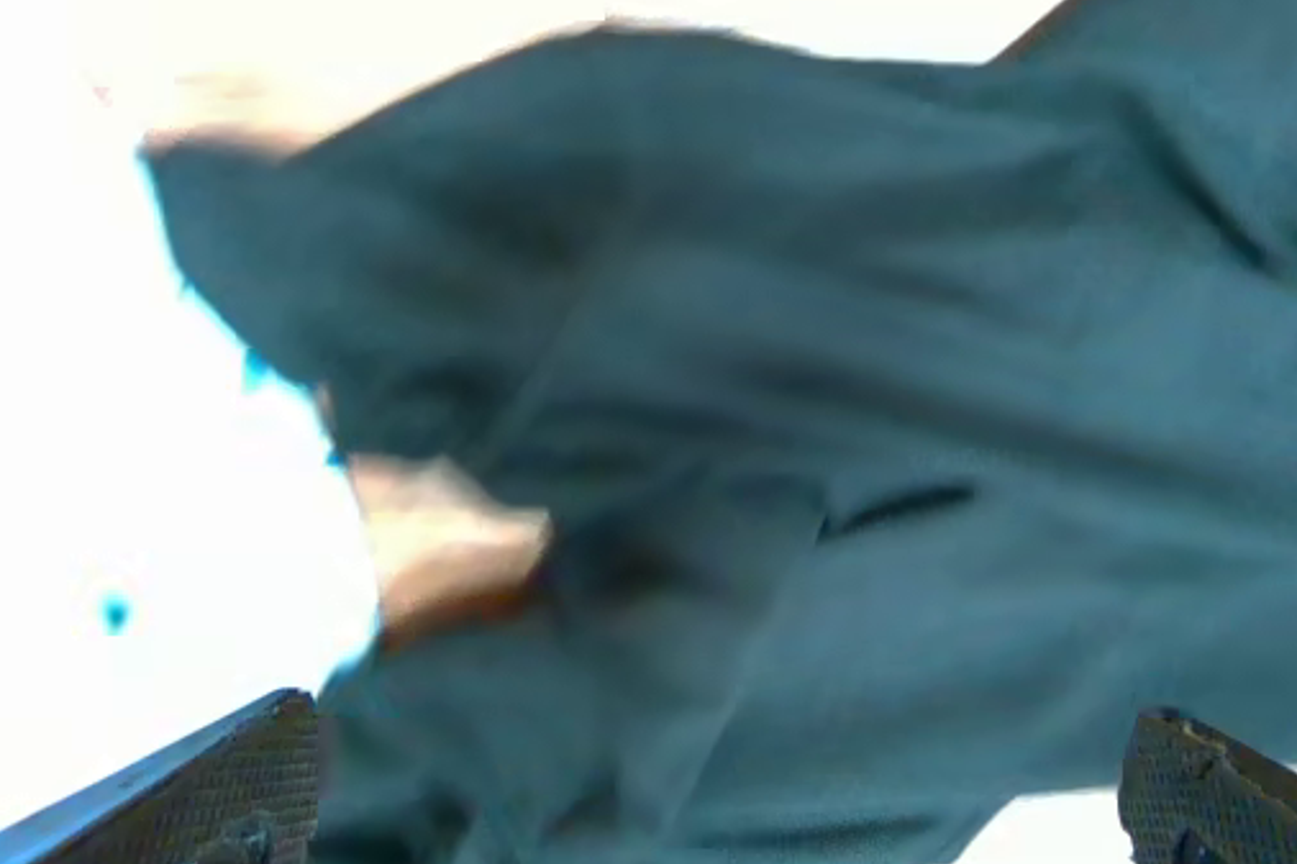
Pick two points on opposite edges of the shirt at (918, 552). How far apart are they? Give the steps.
Actual size ≈ 30.4 cm
Edge pixels: (812, 53), (978, 831)
Apparent size = √((978 - 812)² + (831 - 53)²) = 796 px
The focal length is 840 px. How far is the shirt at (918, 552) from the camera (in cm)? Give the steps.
Distance from the camera = focal length × actual size / apparent size = 840 × 30.4 / 796 = 32.1 cm
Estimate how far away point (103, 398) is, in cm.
29.0
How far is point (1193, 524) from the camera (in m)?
0.311
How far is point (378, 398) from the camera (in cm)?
29.2
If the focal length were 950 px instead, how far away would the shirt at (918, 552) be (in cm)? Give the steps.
Distance from the camera = focal length × actual size / apparent size = 950 × 30.4 / 796 = 36.3 cm
